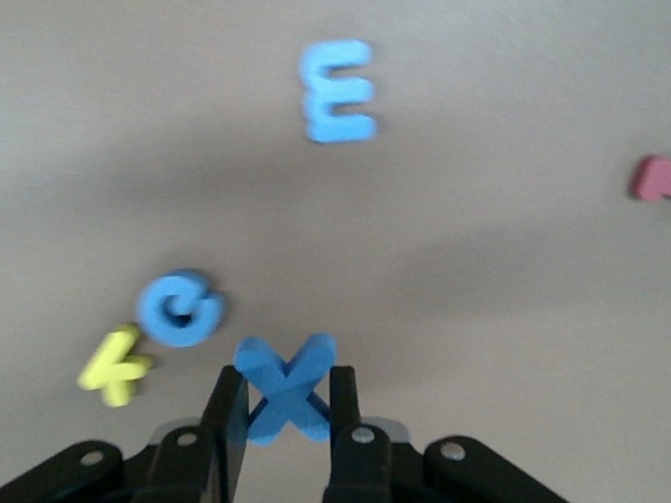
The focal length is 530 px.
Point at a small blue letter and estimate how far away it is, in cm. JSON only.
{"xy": [324, 57], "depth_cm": 19.5}
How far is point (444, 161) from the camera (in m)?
0.206
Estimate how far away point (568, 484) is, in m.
0.236
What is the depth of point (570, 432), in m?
0.230
